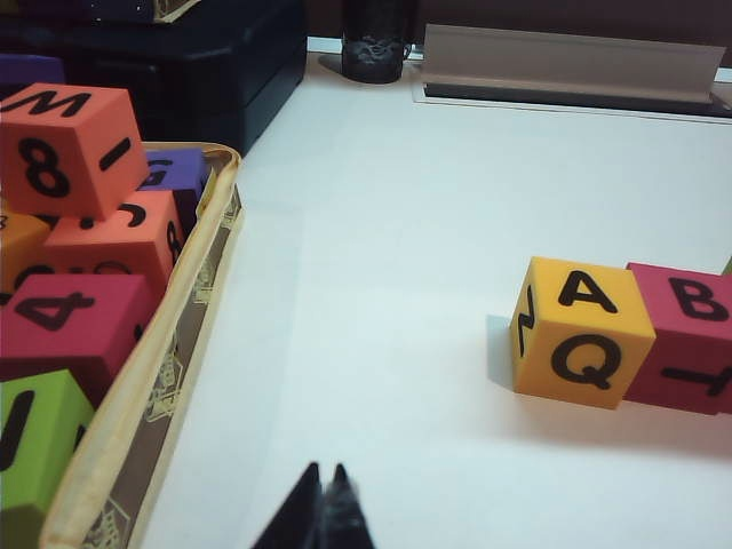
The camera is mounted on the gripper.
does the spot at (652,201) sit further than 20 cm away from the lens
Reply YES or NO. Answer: YES
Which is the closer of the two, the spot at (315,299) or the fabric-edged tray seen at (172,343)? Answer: The fabric-edged tray seen at (172,343)
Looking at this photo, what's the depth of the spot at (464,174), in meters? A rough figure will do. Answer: ~0.45 m
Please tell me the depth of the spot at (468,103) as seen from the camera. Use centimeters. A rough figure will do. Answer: ~58 cm
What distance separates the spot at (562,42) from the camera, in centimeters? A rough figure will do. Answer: ~64 cm
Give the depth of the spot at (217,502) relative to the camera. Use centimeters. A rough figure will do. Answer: ~21 cm
